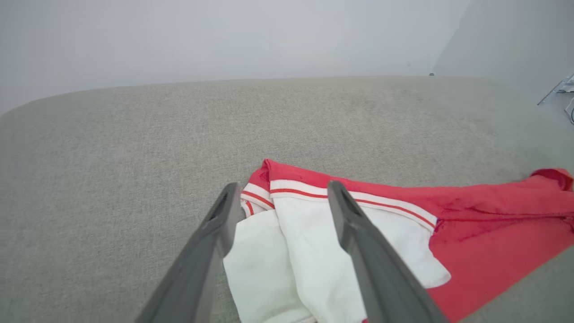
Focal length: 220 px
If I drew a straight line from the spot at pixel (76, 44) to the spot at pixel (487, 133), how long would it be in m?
0.755 m
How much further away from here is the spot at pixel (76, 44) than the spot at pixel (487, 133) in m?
0.057 m
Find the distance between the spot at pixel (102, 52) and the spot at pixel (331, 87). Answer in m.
0.456 m
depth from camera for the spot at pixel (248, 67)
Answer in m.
0.533 m
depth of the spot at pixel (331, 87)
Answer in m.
0.396 m
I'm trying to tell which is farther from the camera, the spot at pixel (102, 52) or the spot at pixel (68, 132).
the spot at pixel (102, 52)
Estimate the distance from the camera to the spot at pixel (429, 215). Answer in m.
0.228 m
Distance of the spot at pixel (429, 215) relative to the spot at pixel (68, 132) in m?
0.450 m
